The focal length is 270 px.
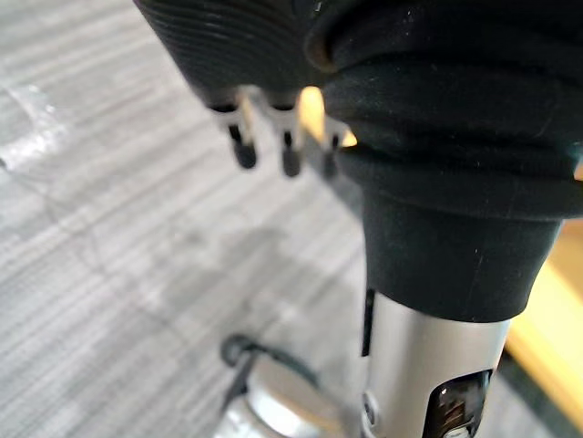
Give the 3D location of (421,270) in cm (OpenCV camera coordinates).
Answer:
(4.4, 1.5, 10.0)

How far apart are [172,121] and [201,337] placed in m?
0.45

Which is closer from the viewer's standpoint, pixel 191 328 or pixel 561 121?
pixel 561 121

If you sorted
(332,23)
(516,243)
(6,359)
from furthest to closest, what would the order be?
(6,359)
(516,243)
(332,23)

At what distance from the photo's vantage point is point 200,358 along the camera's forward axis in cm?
47.9

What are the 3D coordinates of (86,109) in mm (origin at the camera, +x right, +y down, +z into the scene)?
(-430, -240, 554)

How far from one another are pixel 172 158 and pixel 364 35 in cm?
58.1

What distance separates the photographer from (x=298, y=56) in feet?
0.24

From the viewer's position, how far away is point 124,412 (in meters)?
0.43

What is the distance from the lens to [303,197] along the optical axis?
2.031 ft

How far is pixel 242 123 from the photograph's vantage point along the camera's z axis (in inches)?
5.58

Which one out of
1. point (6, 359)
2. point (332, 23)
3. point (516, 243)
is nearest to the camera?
point (332, 23)

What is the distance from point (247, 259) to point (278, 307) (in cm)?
11.3

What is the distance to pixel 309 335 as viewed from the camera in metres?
0.54

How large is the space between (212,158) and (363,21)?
22.60 inches

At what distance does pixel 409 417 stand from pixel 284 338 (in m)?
0.40

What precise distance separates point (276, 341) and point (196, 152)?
0.42 m

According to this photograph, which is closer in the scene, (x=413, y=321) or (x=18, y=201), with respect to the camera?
(x=413, y=321)

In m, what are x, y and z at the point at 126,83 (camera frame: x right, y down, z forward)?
(-0.379, -0.317, 0.600)

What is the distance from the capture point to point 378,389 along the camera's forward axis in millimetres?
153

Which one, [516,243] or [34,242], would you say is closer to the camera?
[516,243]

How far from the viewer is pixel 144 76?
61.7 cm

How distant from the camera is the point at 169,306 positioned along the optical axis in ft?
1.60
